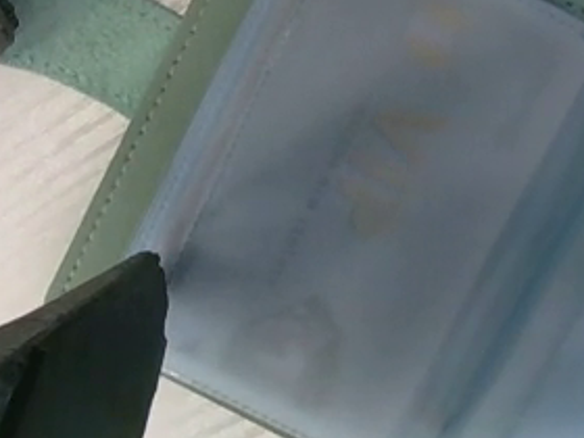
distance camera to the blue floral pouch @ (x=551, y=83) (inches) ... Not in this picture.
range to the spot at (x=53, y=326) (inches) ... 4.3
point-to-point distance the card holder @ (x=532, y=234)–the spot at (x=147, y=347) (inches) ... 2.8
